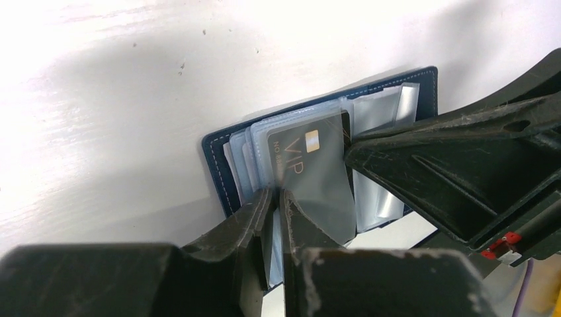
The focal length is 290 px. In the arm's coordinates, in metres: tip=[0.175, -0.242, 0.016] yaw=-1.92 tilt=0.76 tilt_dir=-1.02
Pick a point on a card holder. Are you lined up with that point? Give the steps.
Card holder: at (423, 76)
Spot straight below the gripper: (265, 185)
Gap right in the image: about 0.122 m
Gap up in the image: about 0.056 m
Image right, in the arm's axes = (cos(yaw), sin(yaw)) = (cos(-1.92), sin(-1.92)) = (-0.342, -0.940)
Image up, in the arm's axes = (-sin(yaw), cos(yaw)) = (0.940, -0.342)
Move = gap right * image right + gap up * image up = 0.122 * (-0.342, -0.940) + 0.056 * (0.940, -0.342) = (0.011, -0.134) m
New position = tip + move = (0.175, -0.242) + (0.011, -0.134) = (0.186, -0.376) m
Distance to move = sqrt(0.011^2 + (-0.134)^2) = 0.134 m
Lined up (within 0.02 m)? 0.134 >= 0.02, so no
